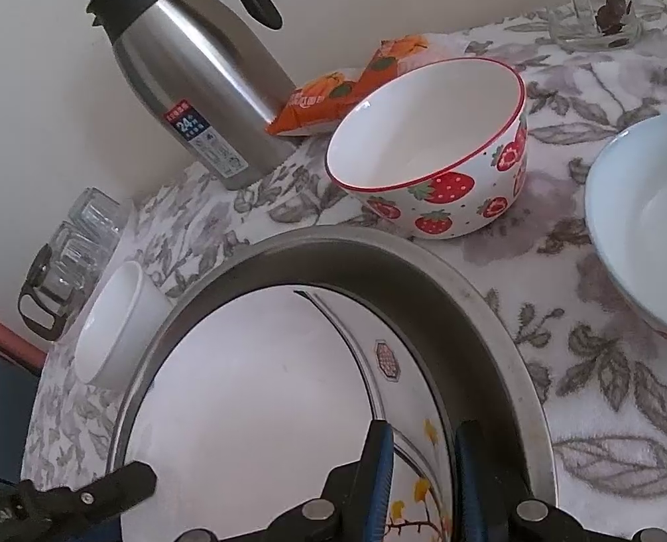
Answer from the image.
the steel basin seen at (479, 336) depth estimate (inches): 4.4
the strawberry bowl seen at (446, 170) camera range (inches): 6.4
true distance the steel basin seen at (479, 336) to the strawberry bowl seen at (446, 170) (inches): 3.2
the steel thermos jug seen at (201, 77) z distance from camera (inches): 12.7
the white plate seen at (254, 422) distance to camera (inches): 7.2
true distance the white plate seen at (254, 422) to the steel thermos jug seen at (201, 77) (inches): 11.5
